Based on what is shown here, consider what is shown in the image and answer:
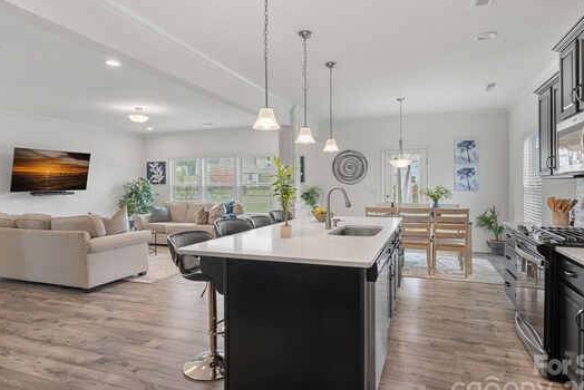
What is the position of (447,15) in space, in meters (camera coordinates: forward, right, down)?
(3.04, 1.28, -1.49)

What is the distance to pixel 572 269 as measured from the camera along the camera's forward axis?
225cm

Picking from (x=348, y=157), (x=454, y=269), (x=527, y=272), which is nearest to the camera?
(x=527, y=272)

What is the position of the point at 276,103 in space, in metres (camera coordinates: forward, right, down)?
(5.84, -0.24, -1.45)

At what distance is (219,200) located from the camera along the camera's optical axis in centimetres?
953

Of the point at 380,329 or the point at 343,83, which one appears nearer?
the point at 380,329

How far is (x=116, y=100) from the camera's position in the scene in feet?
19.9

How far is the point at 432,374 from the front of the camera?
2605mm

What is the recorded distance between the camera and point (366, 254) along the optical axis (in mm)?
2093

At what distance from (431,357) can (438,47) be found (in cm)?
290

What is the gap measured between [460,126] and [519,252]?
469cm

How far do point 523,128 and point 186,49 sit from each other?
513 cm

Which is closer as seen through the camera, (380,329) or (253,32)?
(380,329)

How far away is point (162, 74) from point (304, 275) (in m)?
2.34

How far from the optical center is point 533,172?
5.36 m

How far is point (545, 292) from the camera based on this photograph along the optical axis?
2.55 metres

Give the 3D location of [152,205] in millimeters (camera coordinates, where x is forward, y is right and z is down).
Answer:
(9460, -3532, 259)

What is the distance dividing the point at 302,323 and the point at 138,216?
7.12 meters

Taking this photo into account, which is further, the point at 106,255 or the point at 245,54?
the point at 106,255

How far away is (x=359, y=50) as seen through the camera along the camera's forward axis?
151 inches

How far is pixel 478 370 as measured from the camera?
8.70ft

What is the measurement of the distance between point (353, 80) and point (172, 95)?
110 inches

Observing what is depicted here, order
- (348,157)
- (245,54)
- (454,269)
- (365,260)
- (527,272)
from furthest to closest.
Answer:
(348,157), (454,269), (245,54), (527,272), (365,260)
